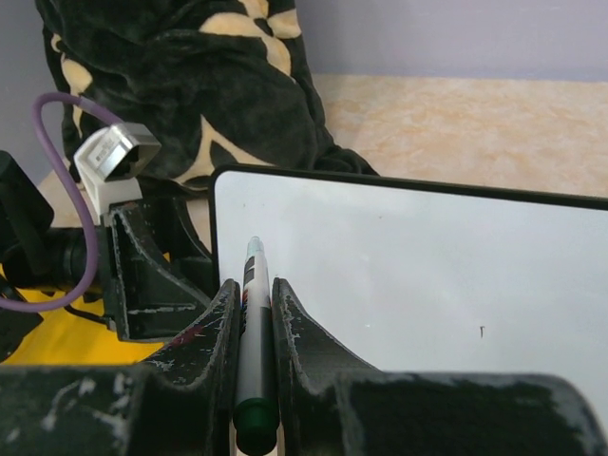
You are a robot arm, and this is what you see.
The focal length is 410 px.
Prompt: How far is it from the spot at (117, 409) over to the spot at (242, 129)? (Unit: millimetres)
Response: My estimate is 447mm.

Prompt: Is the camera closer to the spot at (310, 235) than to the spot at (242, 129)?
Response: Yes.

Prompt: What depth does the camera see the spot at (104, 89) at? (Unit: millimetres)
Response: The camera is 428mm from the spot at (104, 89).

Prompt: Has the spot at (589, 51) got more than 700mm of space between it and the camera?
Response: No.

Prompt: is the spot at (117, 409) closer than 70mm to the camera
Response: Yes.

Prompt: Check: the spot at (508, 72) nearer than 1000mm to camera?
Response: Yes.

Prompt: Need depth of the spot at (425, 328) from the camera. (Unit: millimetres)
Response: Around 290mm.

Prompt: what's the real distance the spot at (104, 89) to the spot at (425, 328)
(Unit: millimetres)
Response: I get 395mm.

